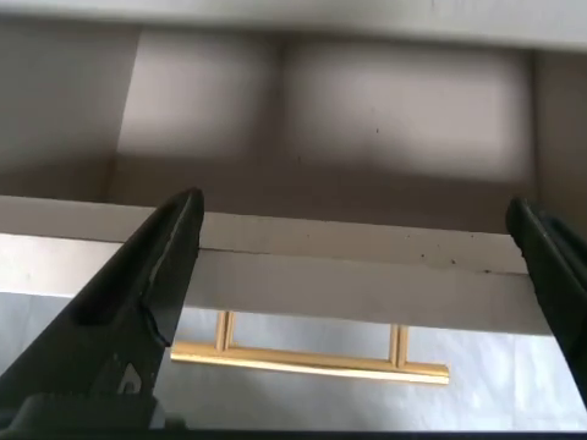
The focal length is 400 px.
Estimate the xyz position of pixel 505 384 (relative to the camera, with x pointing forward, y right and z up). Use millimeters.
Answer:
(584, 325, -253)

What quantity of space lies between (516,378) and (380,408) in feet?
0.709

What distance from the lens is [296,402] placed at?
0.605 metres

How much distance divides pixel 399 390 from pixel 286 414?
174 millimetres

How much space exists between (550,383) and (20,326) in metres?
0.839

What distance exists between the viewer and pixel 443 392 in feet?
1.927

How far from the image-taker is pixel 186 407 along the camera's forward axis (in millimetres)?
618

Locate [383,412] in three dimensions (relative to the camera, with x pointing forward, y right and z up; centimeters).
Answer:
(58.8, 13.5, -28.9)

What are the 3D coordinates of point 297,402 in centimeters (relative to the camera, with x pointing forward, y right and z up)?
(60.5, 0.7, -27.6)

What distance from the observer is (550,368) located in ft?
1.920

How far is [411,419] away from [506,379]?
0.161m

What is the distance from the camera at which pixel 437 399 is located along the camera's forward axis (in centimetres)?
58.5

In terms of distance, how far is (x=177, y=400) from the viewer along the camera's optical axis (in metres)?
0.621

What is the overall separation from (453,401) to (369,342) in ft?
0.495

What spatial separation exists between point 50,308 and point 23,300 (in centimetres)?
5.0

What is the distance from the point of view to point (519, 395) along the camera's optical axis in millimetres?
578

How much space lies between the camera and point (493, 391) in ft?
1.910

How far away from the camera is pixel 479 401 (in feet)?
1.902
